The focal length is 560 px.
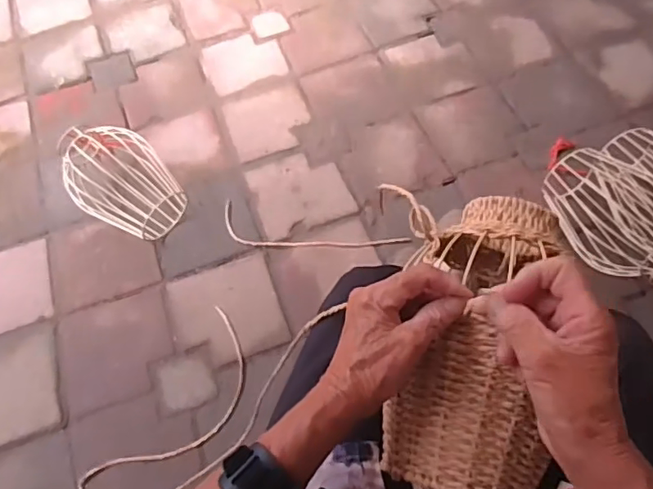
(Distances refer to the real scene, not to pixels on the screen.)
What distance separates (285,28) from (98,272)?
2.537 feet

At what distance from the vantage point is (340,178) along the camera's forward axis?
3.897 ft

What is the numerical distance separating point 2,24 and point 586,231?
154.0 centimetres

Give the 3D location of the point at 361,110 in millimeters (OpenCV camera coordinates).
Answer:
(78, -302, 1273)

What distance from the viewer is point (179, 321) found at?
1030 mm

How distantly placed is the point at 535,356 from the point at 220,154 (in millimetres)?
989

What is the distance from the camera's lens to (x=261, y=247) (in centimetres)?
110.9

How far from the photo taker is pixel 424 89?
4.247 ft

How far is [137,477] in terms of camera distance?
900 millimetres

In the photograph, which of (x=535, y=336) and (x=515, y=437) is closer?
(x=535, y=336)

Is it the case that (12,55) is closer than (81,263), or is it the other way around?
(81,263)

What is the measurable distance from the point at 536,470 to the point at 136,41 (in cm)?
139.1

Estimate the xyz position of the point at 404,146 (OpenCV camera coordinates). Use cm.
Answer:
(16.8, -21.1, 121.6)

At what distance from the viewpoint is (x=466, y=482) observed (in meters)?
0.41

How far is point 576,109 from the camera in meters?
1.26

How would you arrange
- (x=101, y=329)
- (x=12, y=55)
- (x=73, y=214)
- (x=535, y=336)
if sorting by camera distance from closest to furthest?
(x=535, y=336) → (x=101, y=329) → (x=73, y=214) → (x=12, y=55)

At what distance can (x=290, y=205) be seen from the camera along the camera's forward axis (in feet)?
3.78

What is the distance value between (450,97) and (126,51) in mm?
824

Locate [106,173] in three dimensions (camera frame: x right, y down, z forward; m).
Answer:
(-0.419, -0.135, 1.077)

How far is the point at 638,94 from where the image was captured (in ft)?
4.15

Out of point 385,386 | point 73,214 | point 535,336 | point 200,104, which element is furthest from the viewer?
point 200,104

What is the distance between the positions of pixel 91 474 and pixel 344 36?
1097mm

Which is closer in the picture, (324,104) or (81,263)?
(81,263)
